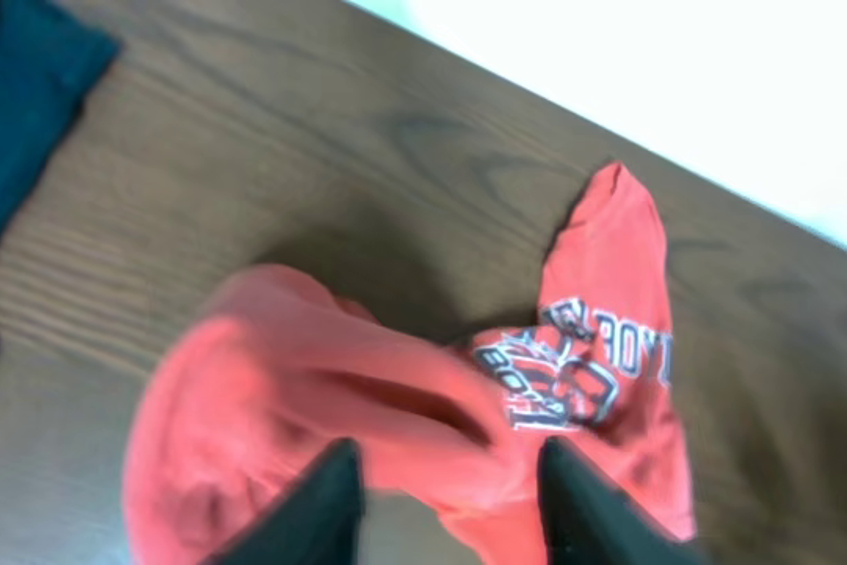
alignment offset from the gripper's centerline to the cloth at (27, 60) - left: 0.290m / up: 0.057m
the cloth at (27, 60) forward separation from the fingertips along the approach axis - 0.304m
